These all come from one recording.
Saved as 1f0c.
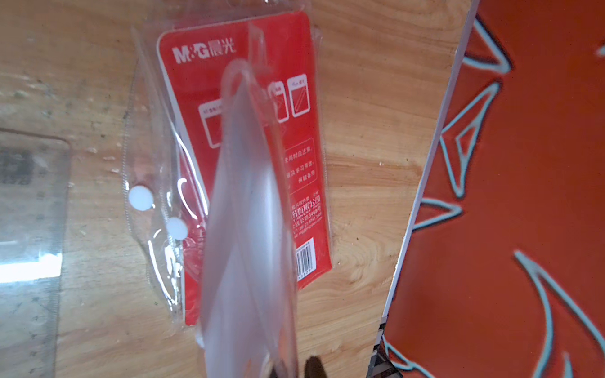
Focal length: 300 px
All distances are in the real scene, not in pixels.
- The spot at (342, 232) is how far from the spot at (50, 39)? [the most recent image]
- 19.8 centimetres
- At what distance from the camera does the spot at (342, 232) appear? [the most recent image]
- 24.0 centimetres
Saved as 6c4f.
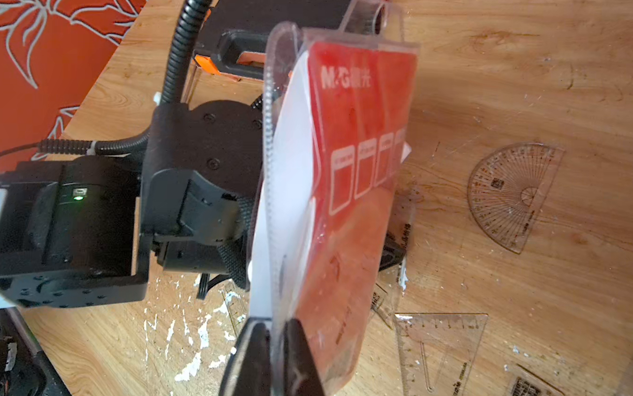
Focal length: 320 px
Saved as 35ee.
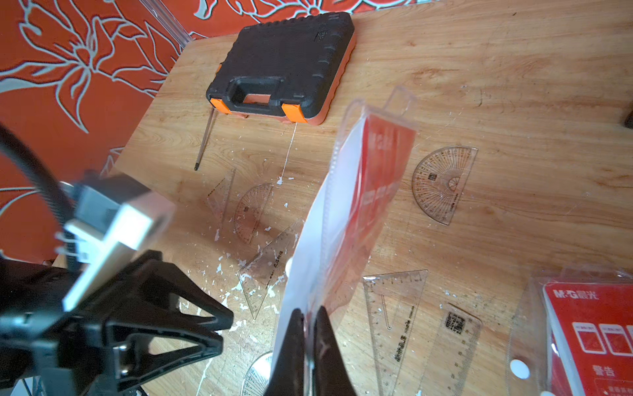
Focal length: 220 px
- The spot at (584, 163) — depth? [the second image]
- 29.7 centimetres
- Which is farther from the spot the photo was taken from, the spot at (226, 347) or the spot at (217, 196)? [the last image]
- the spot at (217, 196)
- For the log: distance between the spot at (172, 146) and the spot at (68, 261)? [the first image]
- 7.3 centimetres
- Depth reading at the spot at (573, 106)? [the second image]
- 31.3 centimetres
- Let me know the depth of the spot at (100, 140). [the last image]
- 62.8 centimetres
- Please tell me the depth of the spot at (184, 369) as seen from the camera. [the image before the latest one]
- 35.5 centimetres
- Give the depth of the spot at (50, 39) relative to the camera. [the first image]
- 12.0 centimetres
